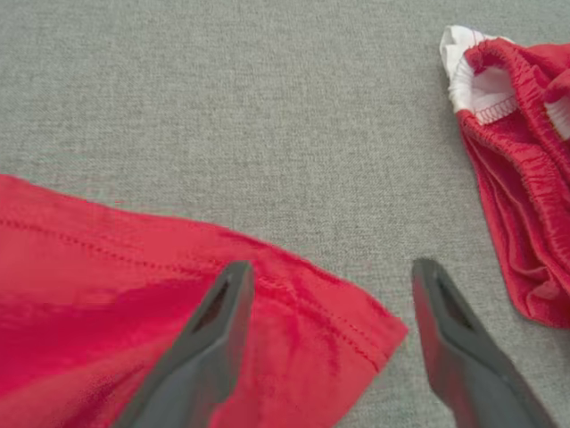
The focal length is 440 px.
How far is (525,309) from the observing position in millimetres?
155

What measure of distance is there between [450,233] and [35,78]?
7.31 inches

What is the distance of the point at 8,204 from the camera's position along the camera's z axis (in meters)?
0.145

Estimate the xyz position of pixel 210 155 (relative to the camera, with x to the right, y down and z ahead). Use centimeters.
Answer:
(-3.0, -2.3, 18.1)

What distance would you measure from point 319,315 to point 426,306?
0.053 m

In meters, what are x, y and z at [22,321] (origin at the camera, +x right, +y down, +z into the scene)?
(-0.075, 0.031, 0.127)

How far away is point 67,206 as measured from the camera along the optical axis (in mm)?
146

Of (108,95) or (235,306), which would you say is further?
(108,95)

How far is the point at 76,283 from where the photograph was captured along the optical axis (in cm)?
13.2

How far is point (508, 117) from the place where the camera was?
0.188 m

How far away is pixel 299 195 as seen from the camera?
0.175 meters

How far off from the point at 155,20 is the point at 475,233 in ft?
0.584

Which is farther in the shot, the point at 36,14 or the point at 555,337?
the point at 36,14

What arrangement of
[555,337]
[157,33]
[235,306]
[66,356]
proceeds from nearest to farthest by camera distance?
[235,306] → [66,356] → [555,337] → [157,33]

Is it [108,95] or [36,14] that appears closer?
[108,95]

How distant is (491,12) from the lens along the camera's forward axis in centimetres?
25.2

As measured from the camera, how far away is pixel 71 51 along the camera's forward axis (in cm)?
20.5

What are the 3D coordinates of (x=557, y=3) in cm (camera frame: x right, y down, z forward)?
(17.1, -13.2, 26.8)

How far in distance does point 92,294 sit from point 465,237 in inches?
5.32

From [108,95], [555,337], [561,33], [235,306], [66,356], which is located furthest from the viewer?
[561,33]

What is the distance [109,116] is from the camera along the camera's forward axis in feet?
0.612

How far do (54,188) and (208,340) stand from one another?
114 millimetres

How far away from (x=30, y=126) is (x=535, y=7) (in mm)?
280
